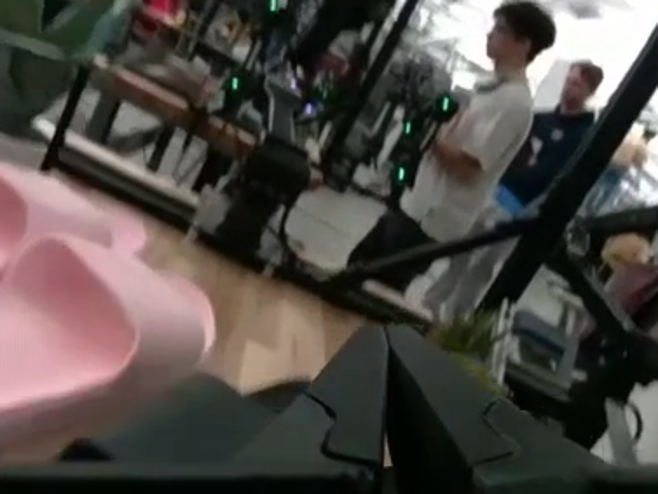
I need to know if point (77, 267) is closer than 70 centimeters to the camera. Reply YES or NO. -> YES
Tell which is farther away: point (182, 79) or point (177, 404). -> That would be point (182, 79).
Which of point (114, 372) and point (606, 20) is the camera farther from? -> point (606, 20)
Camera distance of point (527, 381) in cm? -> Depth: 83.3 centimeters.
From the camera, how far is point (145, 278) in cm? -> It's about 32.8 centimeters away.
